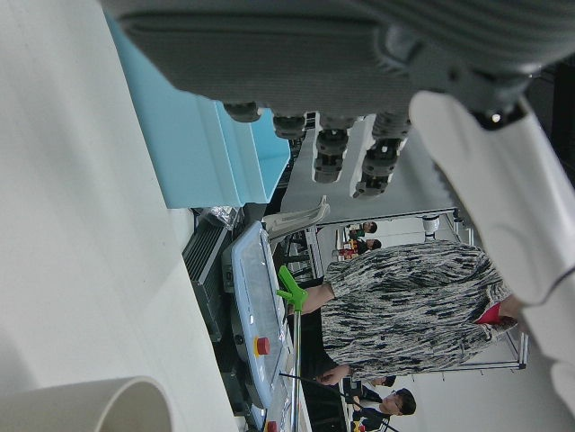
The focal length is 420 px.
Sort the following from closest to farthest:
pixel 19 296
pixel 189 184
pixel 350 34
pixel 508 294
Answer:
pixel 350 34, pixel 19 296, pixel 189 184, pixel 508 294

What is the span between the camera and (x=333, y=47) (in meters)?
0.08

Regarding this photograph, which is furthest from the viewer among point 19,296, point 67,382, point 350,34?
point 67,382

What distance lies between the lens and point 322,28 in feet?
0.25

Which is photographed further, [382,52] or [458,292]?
[458,292]

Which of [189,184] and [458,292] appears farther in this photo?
[458,292]

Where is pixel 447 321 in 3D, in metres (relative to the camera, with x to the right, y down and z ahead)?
(0.539, 0.366, 1.413)

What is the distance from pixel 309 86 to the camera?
0.293 ft

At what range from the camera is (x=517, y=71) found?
0.221 feet

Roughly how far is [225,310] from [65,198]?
41.2 centimetres

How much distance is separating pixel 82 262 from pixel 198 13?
0.31 m

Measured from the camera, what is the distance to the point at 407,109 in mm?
92

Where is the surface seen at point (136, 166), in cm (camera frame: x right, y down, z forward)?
(-15.9, -5.0, 43.0)

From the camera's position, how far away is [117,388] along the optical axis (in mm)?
201

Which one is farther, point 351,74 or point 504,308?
point 504,308

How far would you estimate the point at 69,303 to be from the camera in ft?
1.04

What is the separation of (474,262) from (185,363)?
3.728 ft

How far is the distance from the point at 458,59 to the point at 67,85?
35.4 centimetres

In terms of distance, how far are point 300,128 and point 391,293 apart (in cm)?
131.5

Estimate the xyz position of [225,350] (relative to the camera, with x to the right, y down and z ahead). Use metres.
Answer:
(-0.111, 0.235, 0.716)

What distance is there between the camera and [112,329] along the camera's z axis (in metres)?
0.36

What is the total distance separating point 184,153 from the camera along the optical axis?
45.6 centimetres
